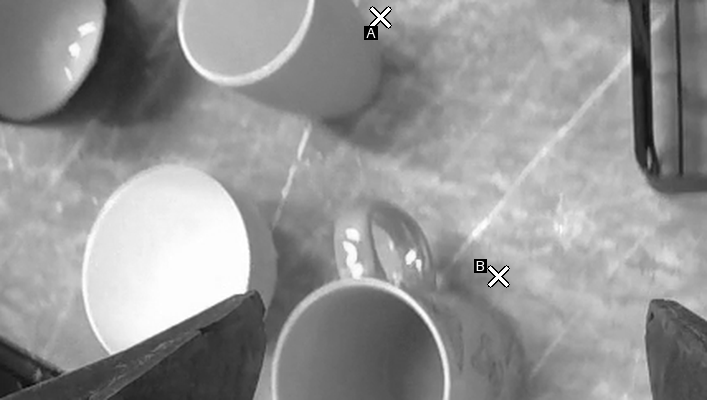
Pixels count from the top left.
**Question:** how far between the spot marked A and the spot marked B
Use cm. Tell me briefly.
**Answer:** About 18.4 cm apart.

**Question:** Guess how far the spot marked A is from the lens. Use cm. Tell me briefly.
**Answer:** About 46.5 cm from the camera.

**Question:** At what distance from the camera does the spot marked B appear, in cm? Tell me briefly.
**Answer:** 39.9 cm from the camera.

